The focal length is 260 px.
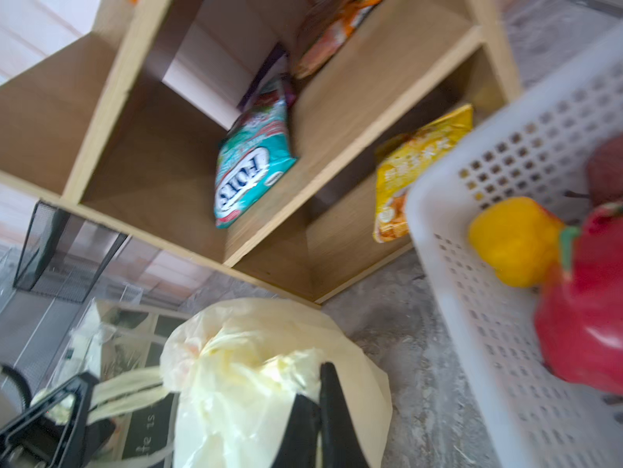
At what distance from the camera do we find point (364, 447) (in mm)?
121

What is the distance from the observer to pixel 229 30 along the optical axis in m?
0.410

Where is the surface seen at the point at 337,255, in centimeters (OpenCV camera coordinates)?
(3.9, 3.0, 40.0)

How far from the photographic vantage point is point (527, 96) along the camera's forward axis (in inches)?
7.41

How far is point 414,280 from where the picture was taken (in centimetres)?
31.2

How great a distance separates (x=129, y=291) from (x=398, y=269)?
823mm

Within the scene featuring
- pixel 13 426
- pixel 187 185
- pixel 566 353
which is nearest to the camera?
pixel 566 353

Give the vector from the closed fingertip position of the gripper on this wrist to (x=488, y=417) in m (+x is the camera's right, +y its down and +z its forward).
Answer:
(0.092, 0.040, 0.041)

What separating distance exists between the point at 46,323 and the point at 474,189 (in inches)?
35.36

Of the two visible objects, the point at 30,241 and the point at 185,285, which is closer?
the point at 30,241

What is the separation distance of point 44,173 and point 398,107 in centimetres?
29.3

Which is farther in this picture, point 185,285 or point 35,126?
point 185,285

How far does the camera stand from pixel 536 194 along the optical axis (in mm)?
224

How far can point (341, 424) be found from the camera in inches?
2.61

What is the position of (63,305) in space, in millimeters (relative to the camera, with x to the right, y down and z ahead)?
(-612, 165, 656)

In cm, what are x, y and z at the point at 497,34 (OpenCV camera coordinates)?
(12.0, -12.0, 16.4)

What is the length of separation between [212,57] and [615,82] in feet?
1.602

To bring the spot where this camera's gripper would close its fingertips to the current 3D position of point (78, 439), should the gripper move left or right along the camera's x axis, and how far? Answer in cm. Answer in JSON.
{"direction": "left", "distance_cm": 19.1}

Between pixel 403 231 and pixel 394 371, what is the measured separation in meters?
0.148

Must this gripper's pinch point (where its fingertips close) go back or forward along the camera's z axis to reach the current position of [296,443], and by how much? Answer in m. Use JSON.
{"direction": "back", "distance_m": 0.033}

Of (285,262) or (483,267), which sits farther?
(285,262)

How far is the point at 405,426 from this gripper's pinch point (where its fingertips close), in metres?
0.228

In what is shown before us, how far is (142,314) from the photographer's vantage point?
1.661 ft

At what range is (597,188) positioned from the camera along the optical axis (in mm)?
174

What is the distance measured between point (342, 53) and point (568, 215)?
0.270 meters

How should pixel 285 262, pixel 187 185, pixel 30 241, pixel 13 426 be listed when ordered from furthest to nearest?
pixel 30 241, pixel 285 262, pixel 187 185, pixel 13 426

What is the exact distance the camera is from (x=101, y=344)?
413 millimetres
